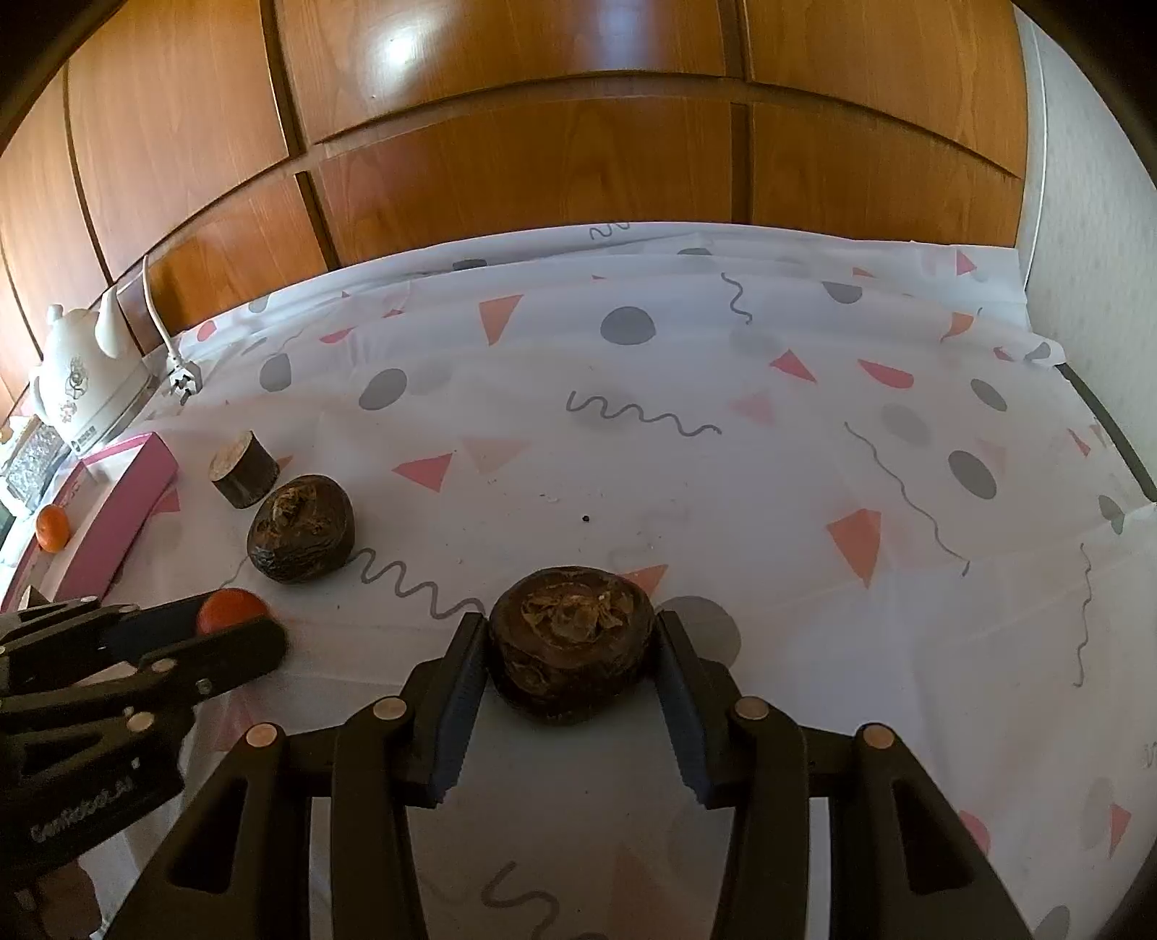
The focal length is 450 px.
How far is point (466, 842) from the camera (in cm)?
8.5
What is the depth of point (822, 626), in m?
0.113
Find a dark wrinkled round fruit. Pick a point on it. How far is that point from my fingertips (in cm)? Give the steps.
Where the fingertips would meet: at (572, 624), depth ≈ 12.9 cm
Dark wrinkled round fruit: at (568, 631), depth ≈ 10.0 cm
Forward = object depth - fingertip depth = 10.0 - 12.9 = -2.9 cm
Right of the fingertips ≈ -0.1 cm
Down from the fingertips ≈ -0.7 cm
Total distance = sqrt(forward^2 + right^2 + down^2) = sqrt((-2.9)^2 + (-0.1)^2 + (-0.7)^2) = 3.0 cm
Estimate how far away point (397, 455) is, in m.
0.188
